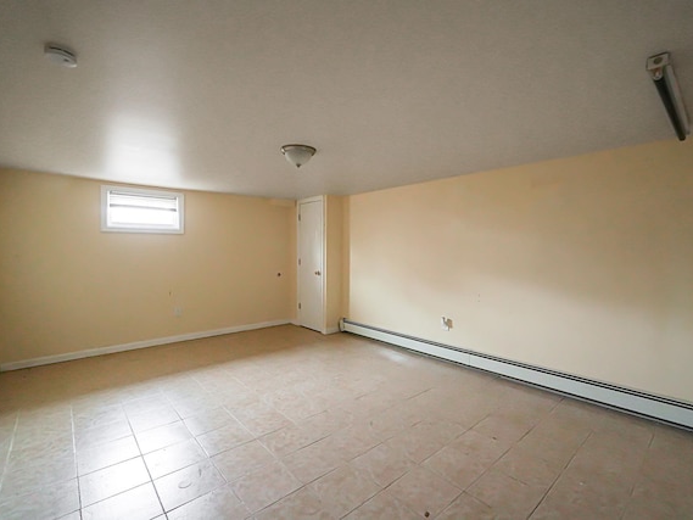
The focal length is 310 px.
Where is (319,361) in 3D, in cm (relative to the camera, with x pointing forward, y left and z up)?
(385, 31, -123)

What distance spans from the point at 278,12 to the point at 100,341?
15.0 feet

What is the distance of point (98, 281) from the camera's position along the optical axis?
4129 millimetres

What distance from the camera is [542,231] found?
2992 millimetres

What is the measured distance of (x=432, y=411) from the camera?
8.55ft

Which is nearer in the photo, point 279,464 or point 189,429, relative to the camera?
point 279,464

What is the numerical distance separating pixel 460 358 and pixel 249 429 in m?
2.40

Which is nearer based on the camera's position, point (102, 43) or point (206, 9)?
point (206, 9)

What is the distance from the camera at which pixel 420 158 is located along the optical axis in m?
3.02

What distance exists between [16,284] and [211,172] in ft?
8.05

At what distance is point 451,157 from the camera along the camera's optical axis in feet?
9.72

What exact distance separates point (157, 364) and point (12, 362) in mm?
1472

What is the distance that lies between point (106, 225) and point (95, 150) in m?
1.59

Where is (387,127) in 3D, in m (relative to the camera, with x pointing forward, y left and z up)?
(2.26, -0.31, 0.96)

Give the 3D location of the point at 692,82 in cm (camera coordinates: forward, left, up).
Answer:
(157, -184, 95)

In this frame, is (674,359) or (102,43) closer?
(102,43)

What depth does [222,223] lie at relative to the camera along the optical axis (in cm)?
509

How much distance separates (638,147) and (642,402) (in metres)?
2.08

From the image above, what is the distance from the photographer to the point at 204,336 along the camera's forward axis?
4932 mm

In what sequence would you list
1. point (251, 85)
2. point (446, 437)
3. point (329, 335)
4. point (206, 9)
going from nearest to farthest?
point (206, 9)
point (251, 85)
point (446, 437)
point (329, 335)

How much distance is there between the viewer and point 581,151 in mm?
2675

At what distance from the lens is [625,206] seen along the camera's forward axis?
2517 mm

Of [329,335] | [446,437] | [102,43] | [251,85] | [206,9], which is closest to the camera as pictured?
[206,9]
